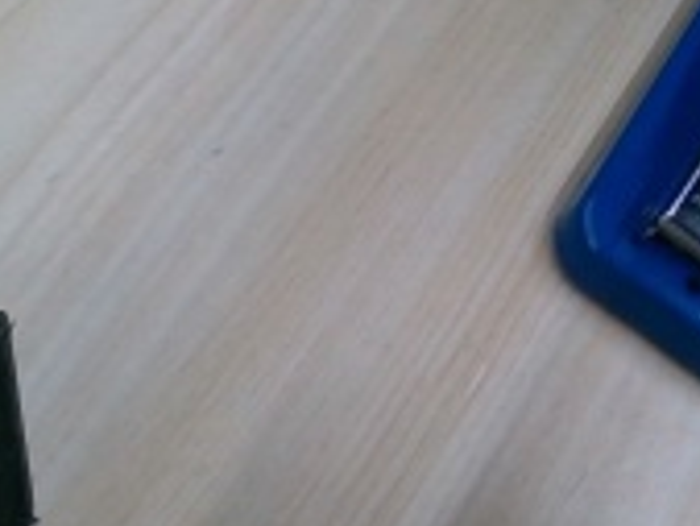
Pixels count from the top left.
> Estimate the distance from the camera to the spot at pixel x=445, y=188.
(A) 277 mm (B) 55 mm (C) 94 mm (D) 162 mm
D
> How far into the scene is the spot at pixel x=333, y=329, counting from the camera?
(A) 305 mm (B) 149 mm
B
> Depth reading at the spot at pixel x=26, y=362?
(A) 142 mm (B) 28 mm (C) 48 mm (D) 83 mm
A
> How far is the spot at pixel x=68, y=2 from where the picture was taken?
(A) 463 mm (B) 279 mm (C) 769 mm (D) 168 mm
D
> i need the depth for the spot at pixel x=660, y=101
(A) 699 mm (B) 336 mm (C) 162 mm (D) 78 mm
C
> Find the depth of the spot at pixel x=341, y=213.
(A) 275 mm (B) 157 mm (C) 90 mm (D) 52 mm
B
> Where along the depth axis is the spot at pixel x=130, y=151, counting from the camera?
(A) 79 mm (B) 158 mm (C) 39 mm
B
